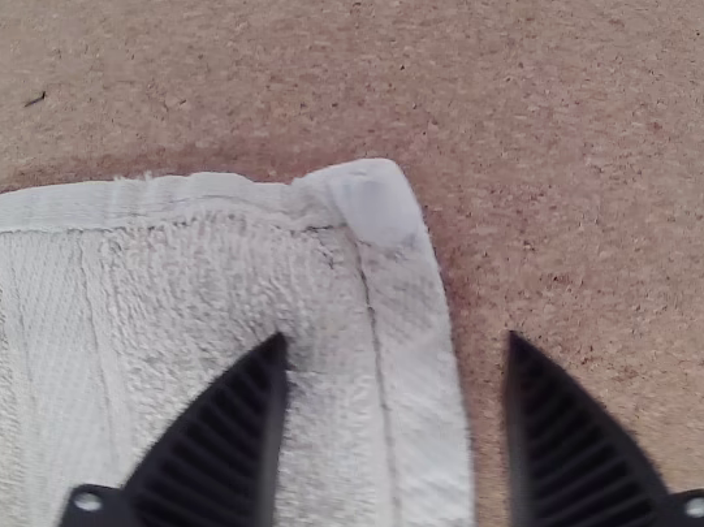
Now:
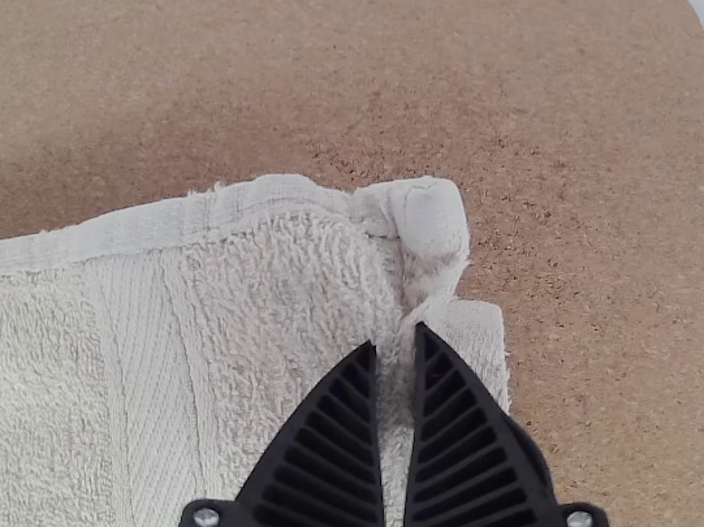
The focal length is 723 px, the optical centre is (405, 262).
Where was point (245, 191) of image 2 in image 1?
moved
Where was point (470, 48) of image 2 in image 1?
[460, 161]
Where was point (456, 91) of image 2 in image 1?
[444, 259]
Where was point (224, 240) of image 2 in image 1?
moved
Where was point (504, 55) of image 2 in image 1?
[522, 165]
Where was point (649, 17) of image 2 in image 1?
out of view
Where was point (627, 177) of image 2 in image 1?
out of view
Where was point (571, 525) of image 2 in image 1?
on the gripper
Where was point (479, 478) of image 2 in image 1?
on the gripper
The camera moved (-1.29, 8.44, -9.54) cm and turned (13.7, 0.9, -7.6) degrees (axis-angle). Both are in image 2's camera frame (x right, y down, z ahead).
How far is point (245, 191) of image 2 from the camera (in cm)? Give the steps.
In image 1: it moved, so can't triangulate
Depth ≈ 19.4 cm
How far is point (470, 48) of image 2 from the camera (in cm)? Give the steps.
In image 1: (460, 161)
Lens distortion: too large to triangulate
Depth ≈ 22.6 cm
